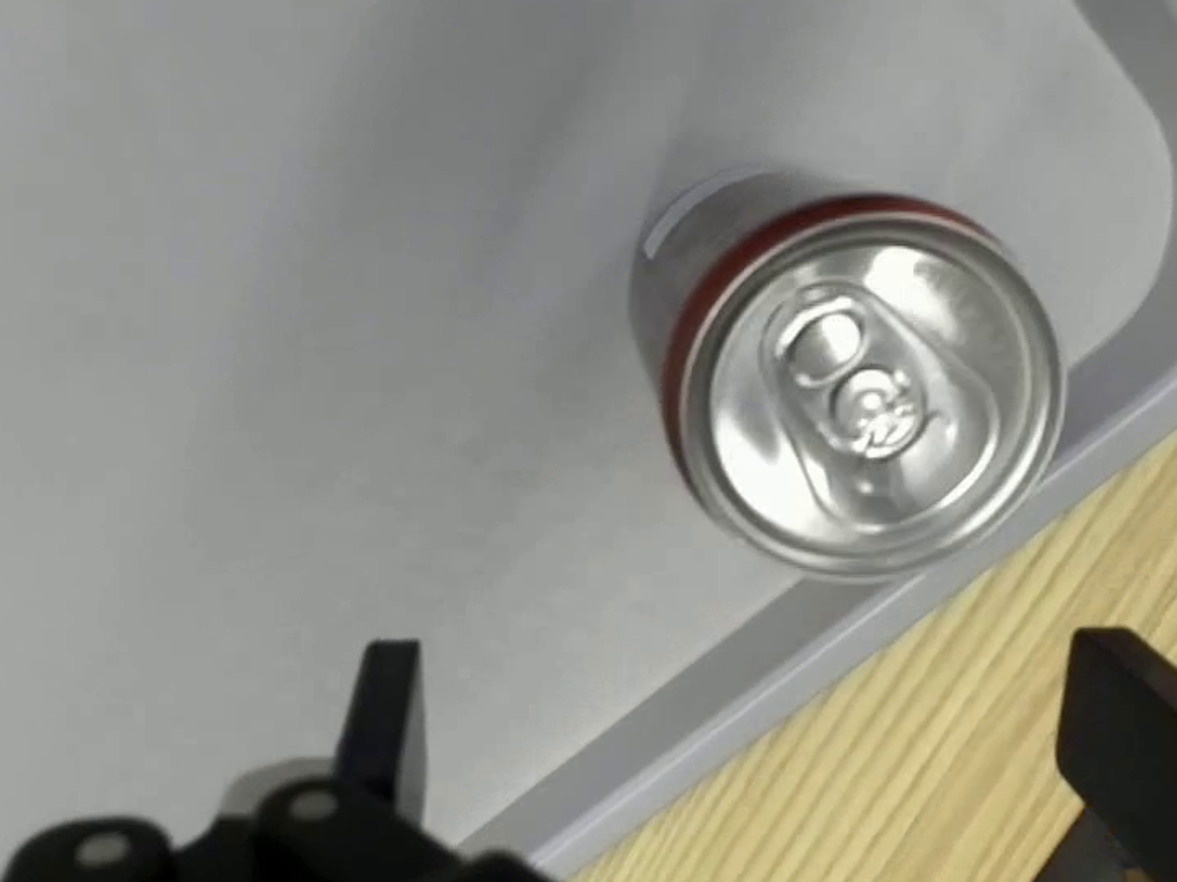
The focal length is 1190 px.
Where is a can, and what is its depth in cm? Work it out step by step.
Location: (839, 314)
Edge pixels: (664, 423), (1040, 304)
Size in the image = √((1040 - 664)² + (423 - 304)²) = 394 px
Physical size ≈ 5.5 cm
Distance = focal length · physical size / size in the image = 1190 · 5.5 / 394 = 16.6 cm
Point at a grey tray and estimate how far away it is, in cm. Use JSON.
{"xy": [57, 379], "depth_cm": 27.6}
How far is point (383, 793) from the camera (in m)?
0.120
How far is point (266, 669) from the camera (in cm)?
30.2
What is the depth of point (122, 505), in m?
0.287
